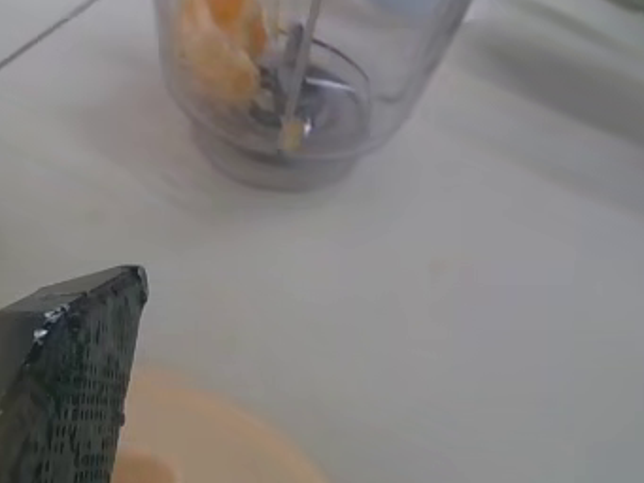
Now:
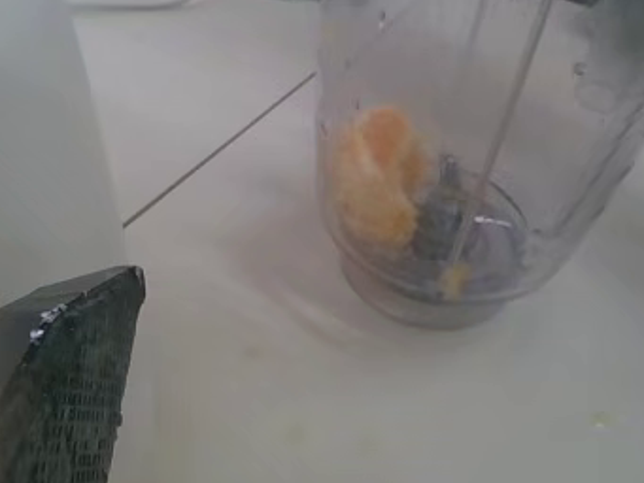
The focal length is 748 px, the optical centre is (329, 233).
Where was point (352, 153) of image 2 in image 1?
[193, 13]
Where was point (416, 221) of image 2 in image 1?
[260, 82]
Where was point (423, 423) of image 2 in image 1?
[273, 280]
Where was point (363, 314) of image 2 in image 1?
[216, 181]
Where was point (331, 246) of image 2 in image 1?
[185, 117]
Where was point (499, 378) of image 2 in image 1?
[347, 237]
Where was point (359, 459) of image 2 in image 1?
[210, 314]
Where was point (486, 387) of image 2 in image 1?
[335, 246]
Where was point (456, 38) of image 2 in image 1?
out of view
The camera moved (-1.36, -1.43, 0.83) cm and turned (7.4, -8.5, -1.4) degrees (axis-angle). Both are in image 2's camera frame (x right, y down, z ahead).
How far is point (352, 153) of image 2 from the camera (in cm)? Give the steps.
Same point in image 1: (193, 13)
Lens distortion: small
Corrected for the turn = (193, 13) rotated by (-7.4, 8.5, 1.4) degrees = (312, 116)
Shift in x = 312 − 352 = -40 px
Pixels from centre = 312 − 329 = -17 px
Depth = (focal length × move right − pixels from centre × move ahead) / shift = (748 × (-1.36) − (-17) × 0.83) / (-40) = (-1017.28 − (-14.11)) / (-40) = -1003.17 / (-40) = 25.1 cm
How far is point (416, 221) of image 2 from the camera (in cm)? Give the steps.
Same point in image 1: (260, 82)
Lens distortion: small
Corrected for the turn = (260, 82) rotated by (-7.4, 8.5, 1.4) degrees = (374, 181)
Shift in x = 374 − 416 = -42 px
Pixels from centre = 374 − 329 = 45 px
Depth = (focal length × move right − pixels from centre × move ahead) / shift = (748 × (-1.36) − 45 × 0.83) / (-42) = (-1017.28 − 37.35) / (-42) = -1054.63 / (-42) = 25.1 cm
